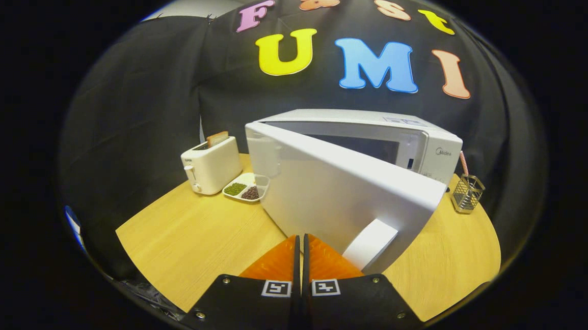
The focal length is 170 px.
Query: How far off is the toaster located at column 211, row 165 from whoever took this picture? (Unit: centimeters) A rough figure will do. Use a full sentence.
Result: The z-distance from the camera to the toaster located at column 211, row 165 is 49 centimeters.
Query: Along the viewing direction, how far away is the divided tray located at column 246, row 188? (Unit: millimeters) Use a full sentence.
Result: From the lens, the divided tray located at column 246, row 188 is about 524 millimeters away.
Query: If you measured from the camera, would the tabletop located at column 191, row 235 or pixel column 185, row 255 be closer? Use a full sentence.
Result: Measured from the camera, the closer of the tabletop located at column 191, row 235 and pixel column 185, row 255 is pixel column 185, row 255.
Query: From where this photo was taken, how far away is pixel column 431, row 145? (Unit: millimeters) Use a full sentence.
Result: Pixel column 431, row 145 is at a depth of 193 millimeters.
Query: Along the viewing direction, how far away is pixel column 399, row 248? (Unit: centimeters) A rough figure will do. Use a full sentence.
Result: Measured from the camera, pixel column 399, row 248 is 9 centimeters away.
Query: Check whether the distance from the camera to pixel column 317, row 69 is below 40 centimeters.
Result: No
